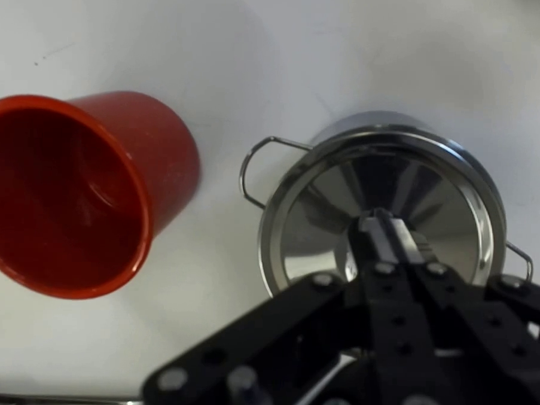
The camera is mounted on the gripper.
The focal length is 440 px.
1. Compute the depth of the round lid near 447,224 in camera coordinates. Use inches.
6.8 inches
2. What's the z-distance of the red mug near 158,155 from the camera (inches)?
8.0 inches
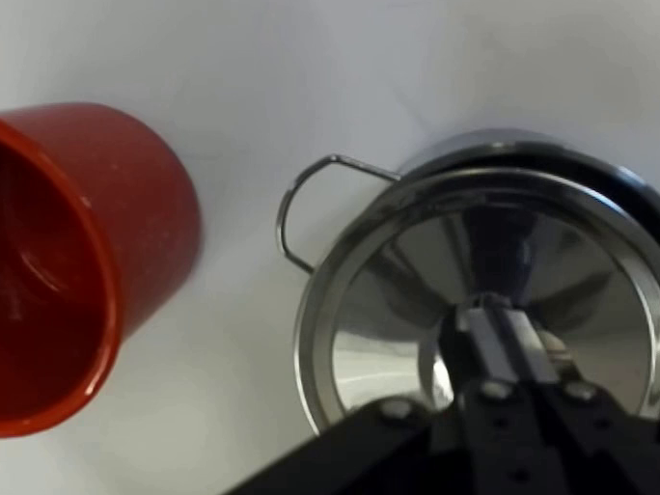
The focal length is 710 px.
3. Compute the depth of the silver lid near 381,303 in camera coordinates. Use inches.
7.1 inches
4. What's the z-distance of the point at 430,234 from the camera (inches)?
6.9 inches
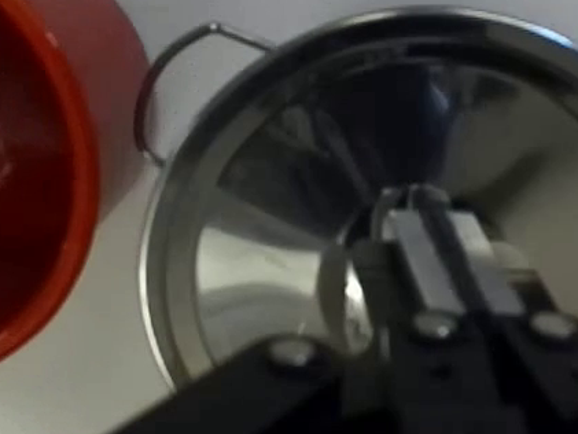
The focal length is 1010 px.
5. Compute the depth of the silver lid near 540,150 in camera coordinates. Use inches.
7.1 inches
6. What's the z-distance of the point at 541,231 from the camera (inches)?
7.2 inches
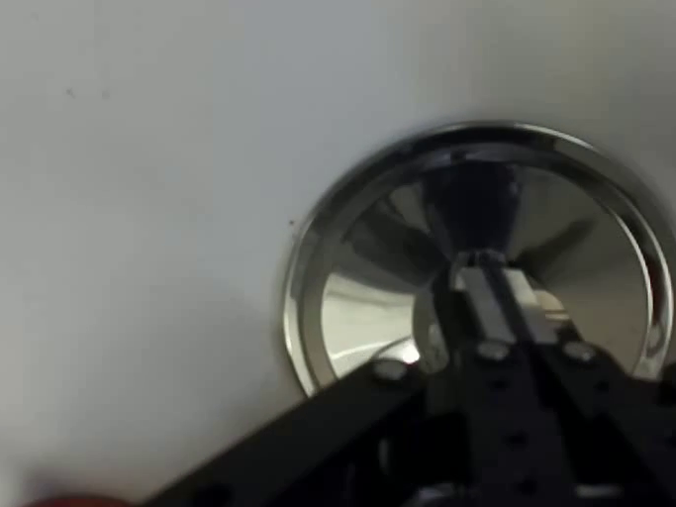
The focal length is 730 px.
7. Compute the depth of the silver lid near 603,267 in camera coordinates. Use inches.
6.9 inches
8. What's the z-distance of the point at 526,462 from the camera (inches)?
3.7 inches
